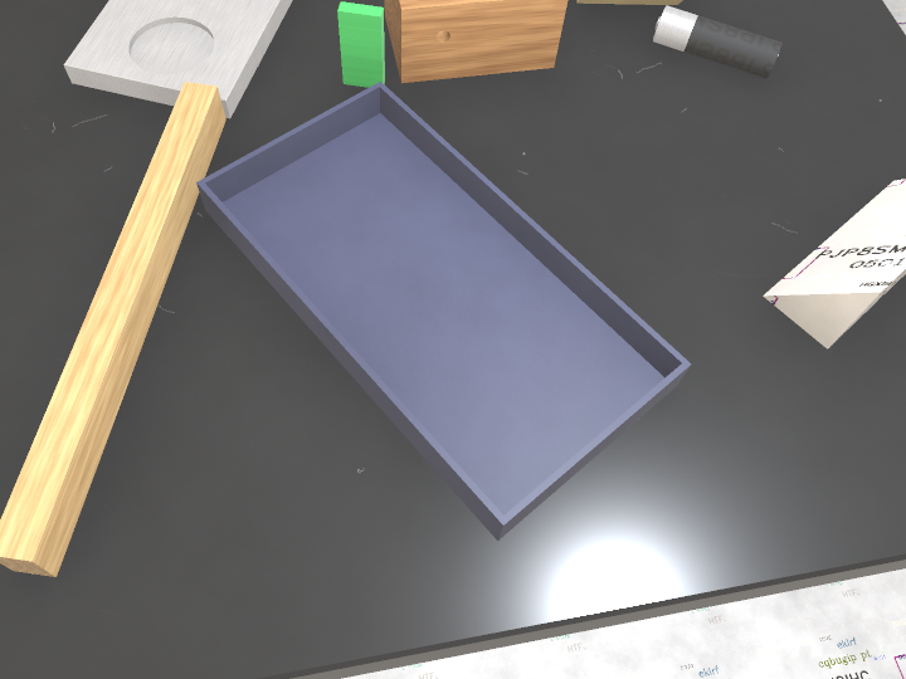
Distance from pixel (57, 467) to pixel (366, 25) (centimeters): 26.0 cm
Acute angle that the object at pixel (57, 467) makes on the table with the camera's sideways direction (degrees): 83 deg
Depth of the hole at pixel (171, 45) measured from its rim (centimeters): 0.4 cm
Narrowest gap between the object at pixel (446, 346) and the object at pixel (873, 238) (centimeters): 7.1 cm
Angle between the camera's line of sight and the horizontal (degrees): 60 deg
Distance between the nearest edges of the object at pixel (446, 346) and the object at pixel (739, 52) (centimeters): 15.9 cm
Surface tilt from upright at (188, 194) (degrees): 0 deg
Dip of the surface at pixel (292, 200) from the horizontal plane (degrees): 0 deg
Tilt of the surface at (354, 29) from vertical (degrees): 0 deg
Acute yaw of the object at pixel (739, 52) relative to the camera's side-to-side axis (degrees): 23 deg
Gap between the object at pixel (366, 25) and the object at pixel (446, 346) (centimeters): 1.6 cm
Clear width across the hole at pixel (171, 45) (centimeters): 4.6 cm
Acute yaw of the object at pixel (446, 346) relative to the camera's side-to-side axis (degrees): 49 deg
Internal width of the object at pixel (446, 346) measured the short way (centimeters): 10.6 cm
